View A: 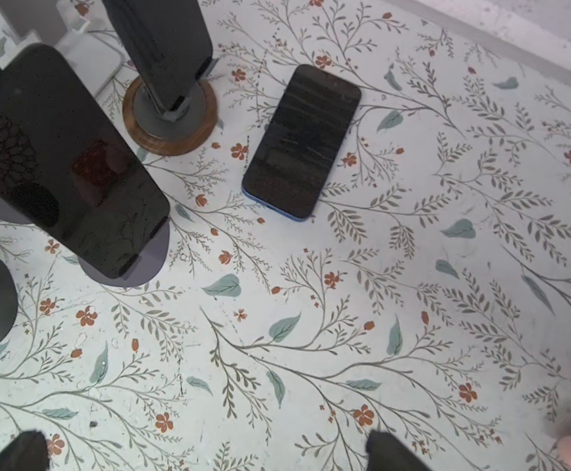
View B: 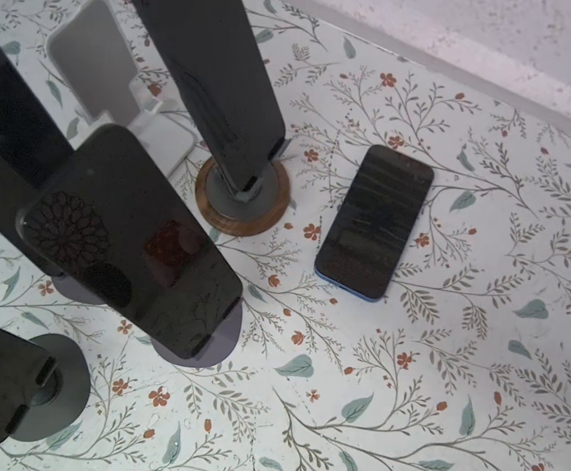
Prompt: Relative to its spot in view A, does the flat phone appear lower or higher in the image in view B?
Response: lower

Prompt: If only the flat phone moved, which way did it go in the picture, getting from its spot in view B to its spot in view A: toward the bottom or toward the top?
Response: toward the top

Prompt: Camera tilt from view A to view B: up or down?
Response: up

